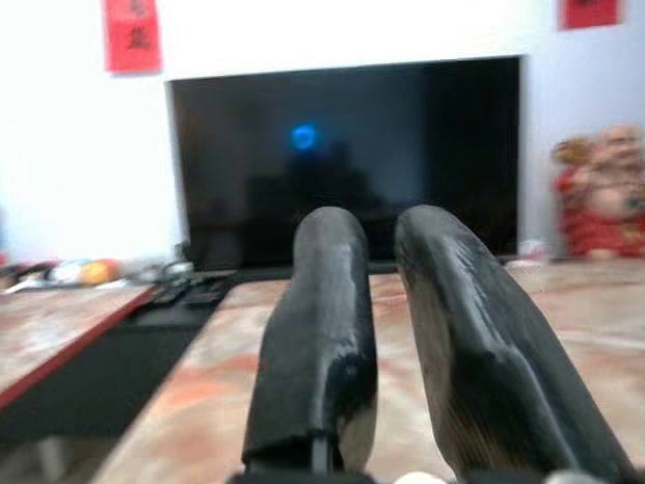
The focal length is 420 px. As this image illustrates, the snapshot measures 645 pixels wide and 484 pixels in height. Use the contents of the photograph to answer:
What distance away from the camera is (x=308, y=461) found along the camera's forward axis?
62 mm

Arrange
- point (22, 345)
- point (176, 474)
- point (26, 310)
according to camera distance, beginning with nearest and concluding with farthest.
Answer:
1. point (176, 474)
2. point (22, 345)
3. point (26, 310)

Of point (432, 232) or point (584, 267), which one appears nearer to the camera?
point (432, 232)

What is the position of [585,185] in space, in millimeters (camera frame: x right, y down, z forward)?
(773, -166, 1211)

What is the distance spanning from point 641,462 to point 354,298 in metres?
0.40

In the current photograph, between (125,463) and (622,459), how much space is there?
1.330ft

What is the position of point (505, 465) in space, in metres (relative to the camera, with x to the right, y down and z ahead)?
(0.031, 0.038, 0.070)

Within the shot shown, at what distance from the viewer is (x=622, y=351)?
501 millimetres

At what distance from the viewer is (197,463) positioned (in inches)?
14.05

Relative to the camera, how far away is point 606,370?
46.3 cm

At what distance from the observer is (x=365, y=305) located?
0.229ft

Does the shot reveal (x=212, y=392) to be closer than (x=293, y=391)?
No

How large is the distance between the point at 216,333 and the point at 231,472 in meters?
0.31

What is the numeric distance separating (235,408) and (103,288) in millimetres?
619

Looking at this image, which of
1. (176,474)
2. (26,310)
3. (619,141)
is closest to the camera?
(176,474)

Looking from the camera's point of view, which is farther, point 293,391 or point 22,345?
point 22,345

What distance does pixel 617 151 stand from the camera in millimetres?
1217

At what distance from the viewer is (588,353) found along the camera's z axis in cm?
50.1

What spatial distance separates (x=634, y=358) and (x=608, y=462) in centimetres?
54.6

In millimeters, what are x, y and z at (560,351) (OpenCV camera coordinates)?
(41, 19, 72)

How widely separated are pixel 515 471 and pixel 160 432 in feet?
1.36

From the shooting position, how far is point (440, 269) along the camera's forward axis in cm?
7.1

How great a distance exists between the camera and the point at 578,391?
0.226ft
